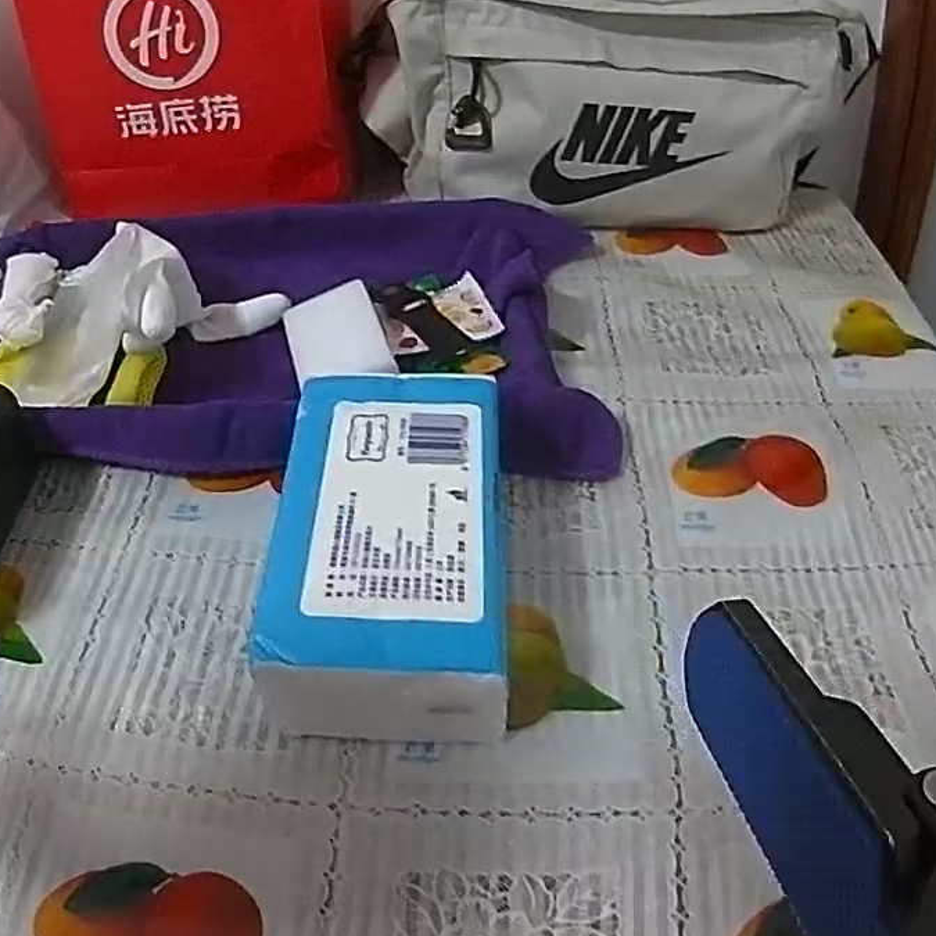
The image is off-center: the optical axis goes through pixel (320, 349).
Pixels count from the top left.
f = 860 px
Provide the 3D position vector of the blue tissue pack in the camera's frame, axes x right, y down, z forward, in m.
(0.017, 0.068, 0.312)
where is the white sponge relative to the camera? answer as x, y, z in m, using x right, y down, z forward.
(-0.001, -0.021, 0.458)
